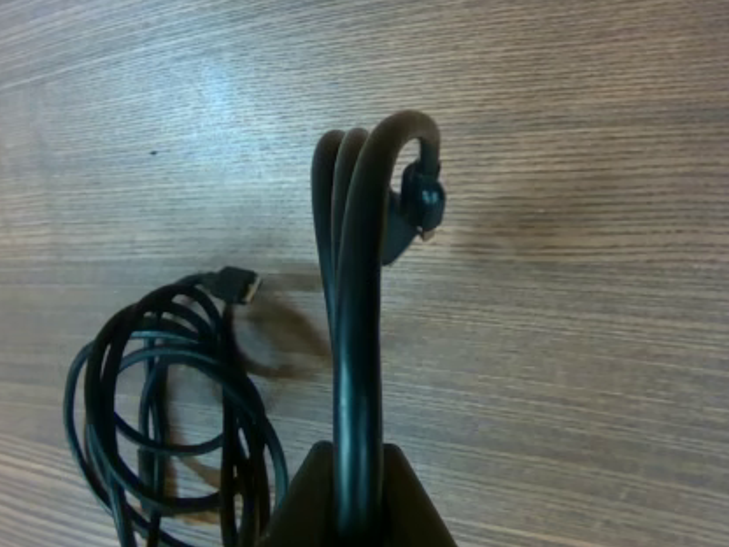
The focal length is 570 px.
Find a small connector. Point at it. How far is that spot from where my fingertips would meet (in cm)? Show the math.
Where the fingertips would meet: pixel (359, 470), depth ≈ 9.5 cm
Small connector: pixel (232, 283), depth ≈ 27.9 cm
Ahead = object depth - fingertip depth = 27.9 - 9.5 = 18.4 cm
Right of the fingertips ≈ -6.3 cm
Down from the fingertips ≈ -2.4 cm
Total distance = √(ahead² + right² + down²) = √(18.4² + (-6.3)² + (-2.4)²) = 19.6 cm
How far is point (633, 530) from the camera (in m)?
0.227
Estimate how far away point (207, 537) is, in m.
0.317
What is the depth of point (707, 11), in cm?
19.5
